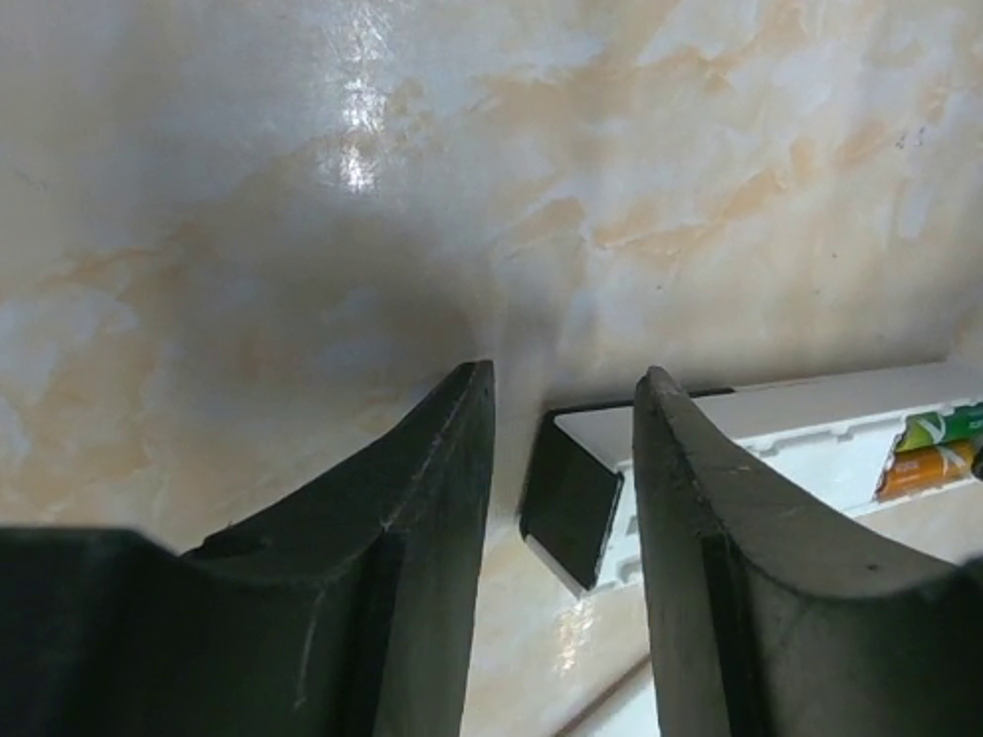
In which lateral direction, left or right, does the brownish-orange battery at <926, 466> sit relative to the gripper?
For the brownish-orange battery at <926, 466>, it's right.
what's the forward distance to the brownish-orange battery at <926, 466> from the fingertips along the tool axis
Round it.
Estimated 2 cm.
